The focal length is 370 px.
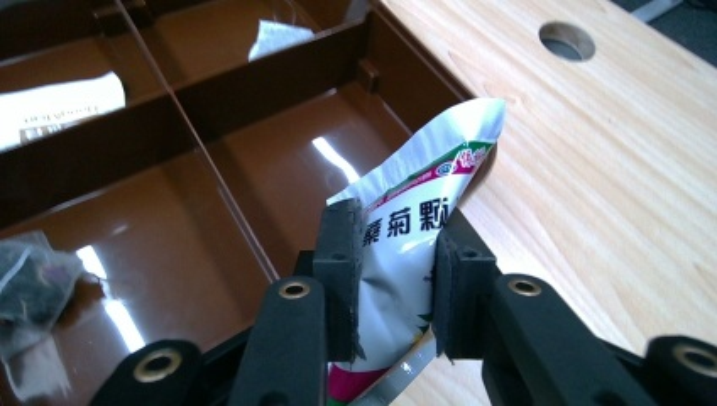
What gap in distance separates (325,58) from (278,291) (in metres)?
0.192

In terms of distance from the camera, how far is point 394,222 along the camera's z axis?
93mm

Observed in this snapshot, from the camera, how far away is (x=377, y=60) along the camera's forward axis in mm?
239

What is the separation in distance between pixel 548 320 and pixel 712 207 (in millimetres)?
283

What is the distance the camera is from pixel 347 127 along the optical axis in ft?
0.801

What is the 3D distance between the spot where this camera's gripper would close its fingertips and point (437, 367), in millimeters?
109

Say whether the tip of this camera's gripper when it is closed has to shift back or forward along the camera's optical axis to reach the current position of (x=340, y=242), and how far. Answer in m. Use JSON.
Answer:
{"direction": "back", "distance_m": 0.032}

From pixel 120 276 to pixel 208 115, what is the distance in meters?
0.098

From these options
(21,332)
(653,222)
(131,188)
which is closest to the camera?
(21,332)

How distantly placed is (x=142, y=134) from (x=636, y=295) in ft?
0.964

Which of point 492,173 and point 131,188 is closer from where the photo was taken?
point 131,188

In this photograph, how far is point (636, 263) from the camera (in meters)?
0.224

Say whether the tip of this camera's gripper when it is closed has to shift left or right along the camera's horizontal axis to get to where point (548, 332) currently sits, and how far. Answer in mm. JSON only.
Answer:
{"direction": "right", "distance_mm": 21}

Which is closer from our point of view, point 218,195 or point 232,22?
point 218,195

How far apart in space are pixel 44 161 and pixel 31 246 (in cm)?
4.7

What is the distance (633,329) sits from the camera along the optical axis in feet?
0.672

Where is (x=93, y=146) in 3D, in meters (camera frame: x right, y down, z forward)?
(-0.132, -0.029, 0.183)

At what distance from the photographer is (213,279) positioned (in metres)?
0.192

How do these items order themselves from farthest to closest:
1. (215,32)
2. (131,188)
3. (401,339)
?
(215,32), (131,188), (401,339)

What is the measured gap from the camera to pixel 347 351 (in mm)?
77

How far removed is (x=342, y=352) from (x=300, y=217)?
14.1 centimetres

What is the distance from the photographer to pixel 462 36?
0.992 feet

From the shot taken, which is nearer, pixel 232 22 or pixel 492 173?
pixel 492 173

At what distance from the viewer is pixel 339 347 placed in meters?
0.077

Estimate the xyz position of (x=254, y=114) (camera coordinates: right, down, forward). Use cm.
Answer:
(-6.5, -5.7, 23.1)

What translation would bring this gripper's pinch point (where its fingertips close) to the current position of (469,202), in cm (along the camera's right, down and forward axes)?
(6.2, -0.9, 11.8)

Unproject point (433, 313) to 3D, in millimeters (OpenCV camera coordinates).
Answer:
(19, 27, 89)
